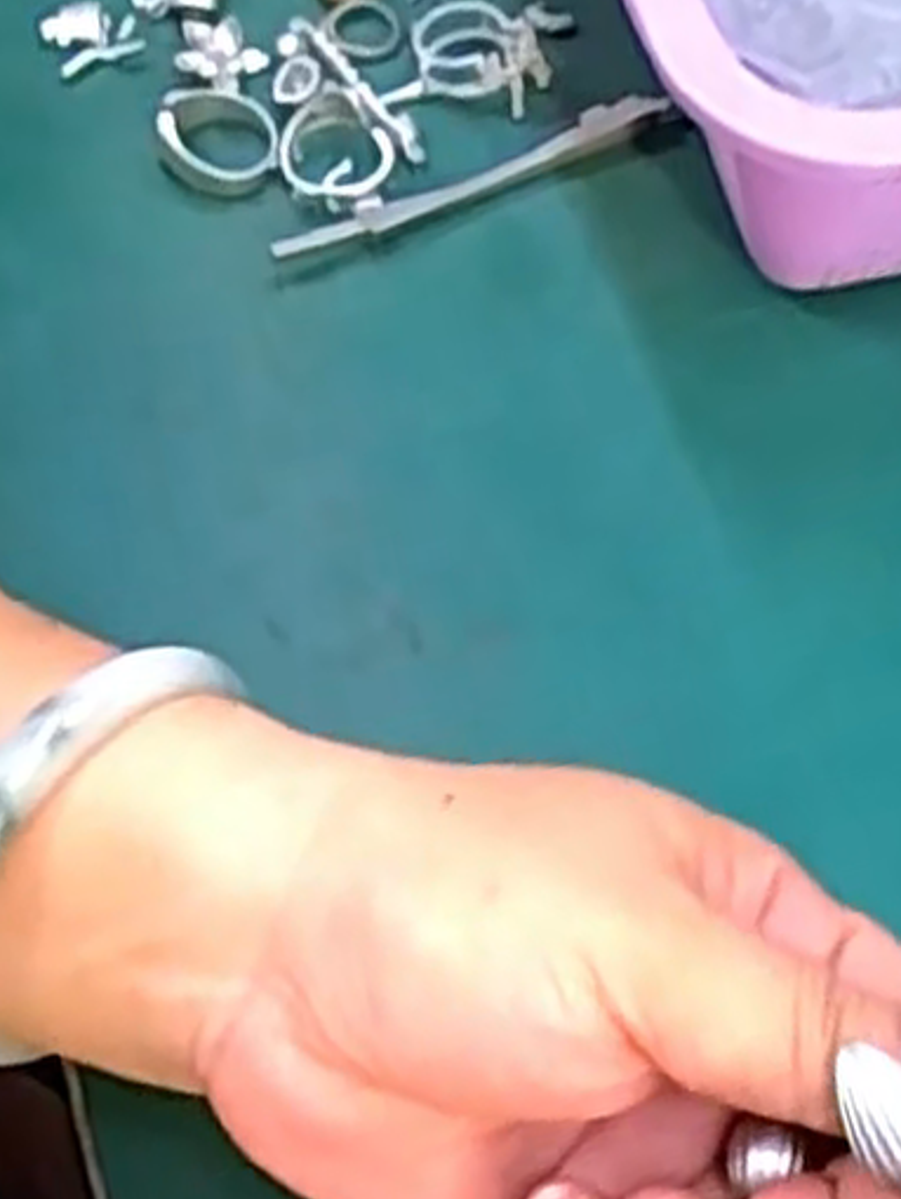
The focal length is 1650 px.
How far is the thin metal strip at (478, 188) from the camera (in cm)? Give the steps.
Edge pixels: (274, 261), (672, 102)
Real size ≈ 10.1 cm
Size in pixels = √((672 − 274)² + (261 − 102)²) = 429 px
Distance from the camera = focal length × real size / size in pixels = 1650 × 10.1 / 429 = 38.8 cm
